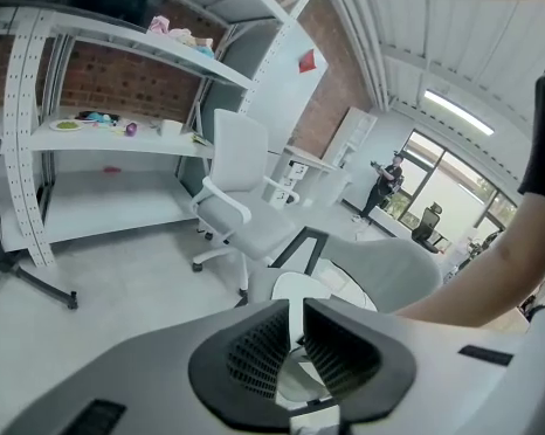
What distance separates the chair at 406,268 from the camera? about 0.526 m
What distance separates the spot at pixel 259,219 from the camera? about 1.004 m
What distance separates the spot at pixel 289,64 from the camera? about 0.911 m
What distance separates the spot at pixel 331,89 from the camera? about 2.222 m
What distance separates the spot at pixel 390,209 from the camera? about 3.885 m
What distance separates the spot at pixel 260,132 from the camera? about 1.049 m
